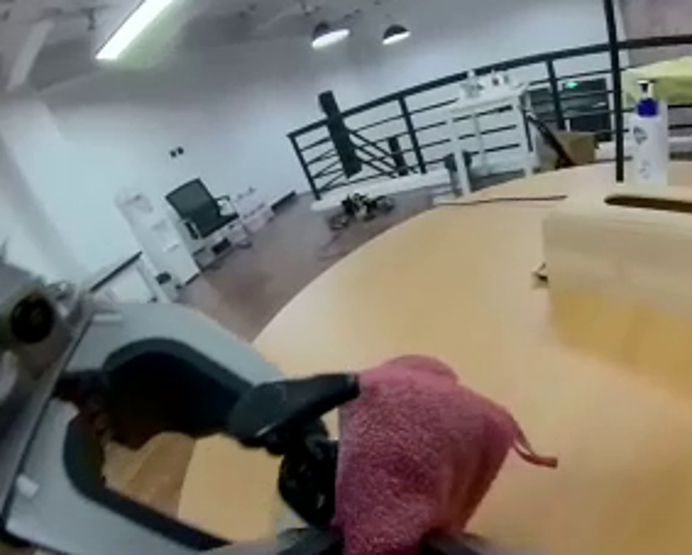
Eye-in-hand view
**Need the closer of the dark-red terry cloth at (387, 470) and point (407, 13) to the camera.
[A] the dark-red terry cloth at (387, 470)
[B] point (407, 13)**
[A]

**How far from the dark-red terry cloth at (387, 470) is point (575, 91)?
[A] 4.9 m
[B] 0.7 m
[C] 2.5 m
[D] 1.3 m**
[A]

**Work out how far point (135, 143) is from the camera's viewpoint.
[A] 2.5 m
[B] 3.9 m
[C] 1.6 m
[D] 6.0 m**
[B]

**depth of point (504, 155)
[A] 3.2 m
[B] 1.6 m
[C] 0.4 m
[D] 0.8 m**
[A]

**Compute the depth of point (267, 441) in camera coordinates.
[A] 0.2 m
[B] 0.1 m**
[B]

**How far back from the lens is point (52, 431)? Roughly is fine.**
0.1 m

